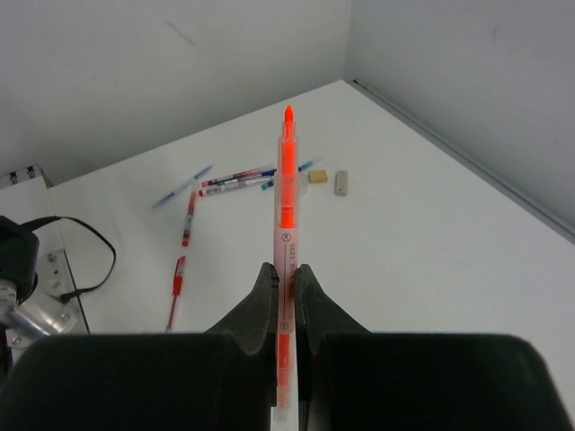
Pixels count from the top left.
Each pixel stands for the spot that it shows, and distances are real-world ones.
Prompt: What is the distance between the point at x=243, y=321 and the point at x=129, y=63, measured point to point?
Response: 733 mm

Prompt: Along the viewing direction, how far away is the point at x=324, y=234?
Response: 581 mm

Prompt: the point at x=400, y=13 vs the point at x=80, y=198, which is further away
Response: the point at x=400, y=13

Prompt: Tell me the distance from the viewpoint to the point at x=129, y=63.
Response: 672 mm

